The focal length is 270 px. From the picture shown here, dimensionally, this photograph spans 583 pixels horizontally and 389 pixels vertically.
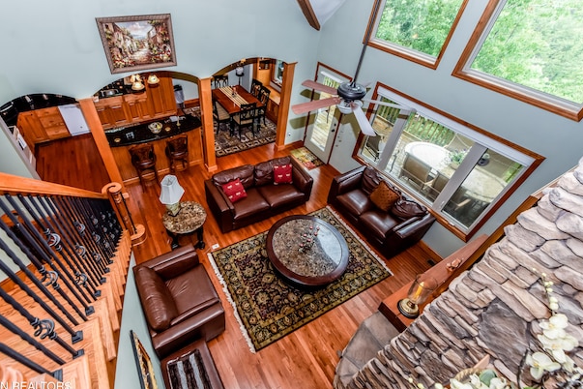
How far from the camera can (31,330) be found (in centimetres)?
154

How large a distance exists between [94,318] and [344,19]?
6.02m

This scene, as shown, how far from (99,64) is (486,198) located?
6460 mm

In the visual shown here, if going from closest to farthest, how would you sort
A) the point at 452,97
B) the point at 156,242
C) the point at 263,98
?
the point at 452,97
the point at 156,242
the point at 263,98

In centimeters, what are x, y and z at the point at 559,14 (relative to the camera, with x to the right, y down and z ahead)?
(309, -207, 314)

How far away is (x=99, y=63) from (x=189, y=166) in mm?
2753

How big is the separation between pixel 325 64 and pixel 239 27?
2045 mm

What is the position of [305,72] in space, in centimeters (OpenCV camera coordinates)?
(33, -292, 654)

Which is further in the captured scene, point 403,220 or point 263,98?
point 263,98

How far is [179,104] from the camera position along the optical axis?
9197 millimetres

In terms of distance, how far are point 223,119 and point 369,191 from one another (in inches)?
183

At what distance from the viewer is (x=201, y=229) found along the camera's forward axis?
4.76m

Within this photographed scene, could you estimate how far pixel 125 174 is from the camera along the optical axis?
5929mm

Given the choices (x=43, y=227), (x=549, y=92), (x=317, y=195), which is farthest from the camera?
(x=317, y=195)

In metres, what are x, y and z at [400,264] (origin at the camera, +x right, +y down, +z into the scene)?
(2.03, 1.30, 4.99)

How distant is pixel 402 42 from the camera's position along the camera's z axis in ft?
15.5

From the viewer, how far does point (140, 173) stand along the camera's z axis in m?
5.77

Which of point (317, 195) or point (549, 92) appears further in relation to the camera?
point (317, 195)

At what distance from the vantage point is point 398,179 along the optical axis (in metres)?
5.63

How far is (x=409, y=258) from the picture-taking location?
512 cm

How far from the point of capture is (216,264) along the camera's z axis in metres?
4.65

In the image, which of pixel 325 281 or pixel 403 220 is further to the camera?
pixel 403 220

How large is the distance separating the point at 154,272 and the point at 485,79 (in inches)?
205
